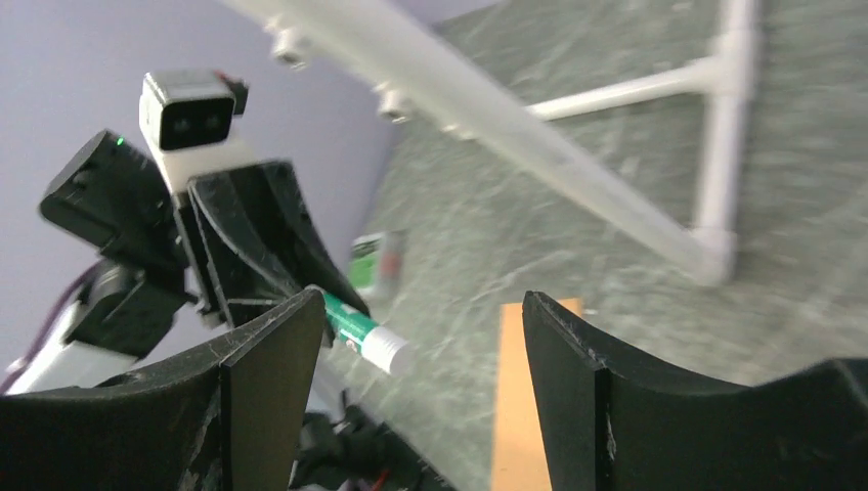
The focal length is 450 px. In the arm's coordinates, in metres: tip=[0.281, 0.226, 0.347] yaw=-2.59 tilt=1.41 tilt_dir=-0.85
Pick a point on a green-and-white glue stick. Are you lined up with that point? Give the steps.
Green-and-white glue stick: at (384, 348)
Where the gripper would land if lowered vertically: (745, 396)
Offset right in the picture ≈ -0.085 m
Offset up in the picture ≈ 0.007 m
Picture right, in the arm's axes = (cos(yaw), sin(yaw)) = (cos(-2.59), sin(-2.59)) = (-0.852, -0.524)
Picture up, in the arm's axes = (-sin(yaw), cos(yaw)) = (0.524, -0.852)
Move = offset right × picture right + offset up × picture up = -0.085 × (-0.852, -0.524) + 0.007 × (0.524, -0.852) = (0.076, 0.039) m
New position = tip + move = (0.281, 0.226) + (0.076, 0.039) = (0.357, 0.265) m
Length of the move = √(0.076² + 0.039²) = 0.085 m
Lined up (within 0.02 m)? 0.085 ≥ 0.02, so no
